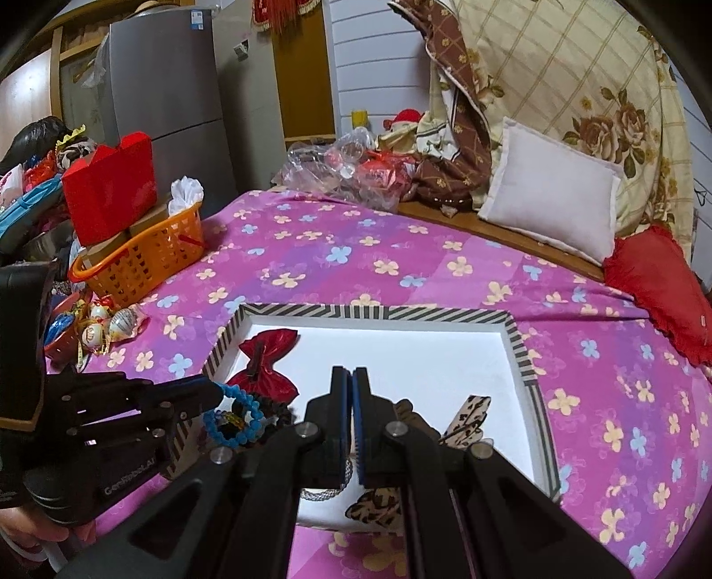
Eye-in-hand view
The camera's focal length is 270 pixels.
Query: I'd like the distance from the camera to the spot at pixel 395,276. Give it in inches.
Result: about 16.1 in
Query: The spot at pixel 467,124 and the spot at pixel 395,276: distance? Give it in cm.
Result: about 57.7 cm
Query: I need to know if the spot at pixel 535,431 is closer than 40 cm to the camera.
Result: yes
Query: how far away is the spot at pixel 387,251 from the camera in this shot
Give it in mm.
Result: about 459 mm
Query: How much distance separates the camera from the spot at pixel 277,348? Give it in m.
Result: about 0.295 m
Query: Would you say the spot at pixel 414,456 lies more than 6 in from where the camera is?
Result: no
